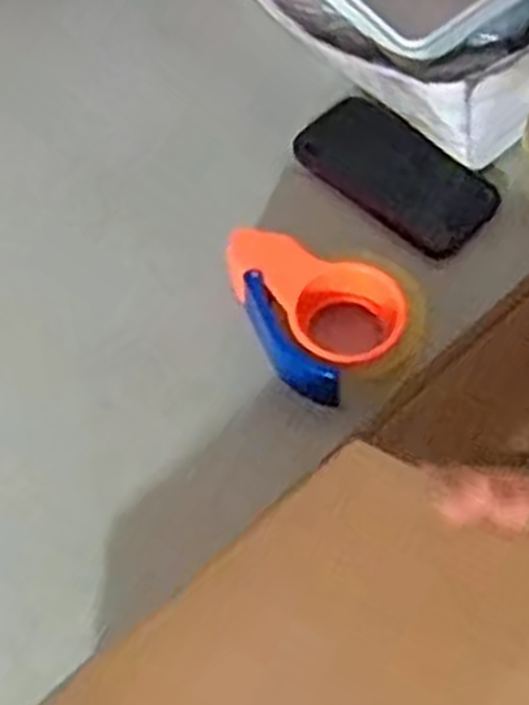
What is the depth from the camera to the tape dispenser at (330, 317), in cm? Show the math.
Edges: (235, 299), (412, 299)
Physical span across the view ≈ 12.6 cm
Span in pixels = 412 − 235 = 177 px
Focal length ≈ 990 px
Depth = focal length × physical span ÷ span in pixels = 990 × 12.6 ÷ 177 = 70.5 cm
